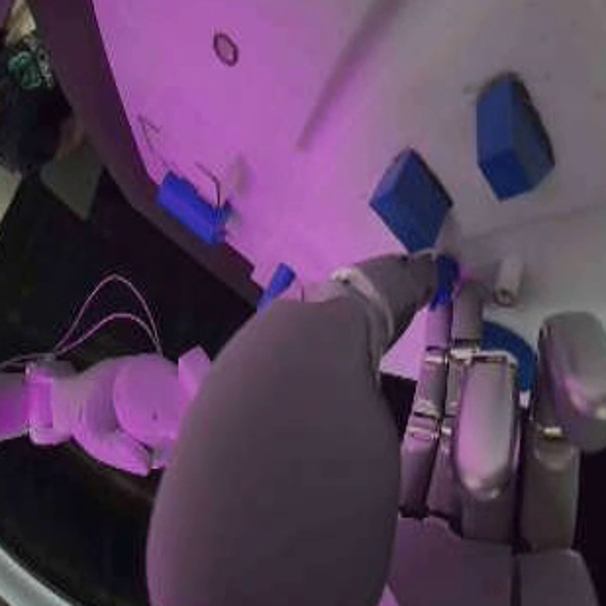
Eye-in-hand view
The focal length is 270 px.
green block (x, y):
Not in frame.
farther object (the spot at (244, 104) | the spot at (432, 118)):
The spot at (244, 104).
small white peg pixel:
(508, 275)
